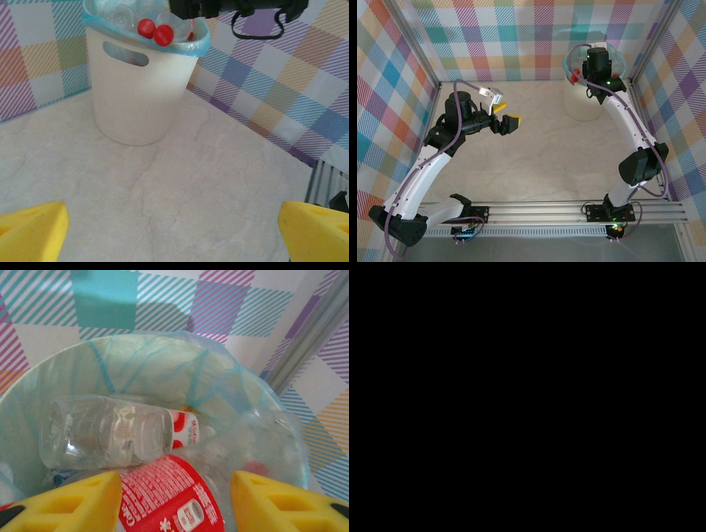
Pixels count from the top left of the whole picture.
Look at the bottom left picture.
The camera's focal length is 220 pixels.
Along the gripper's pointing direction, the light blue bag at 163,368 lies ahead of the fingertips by 21.6 cm.
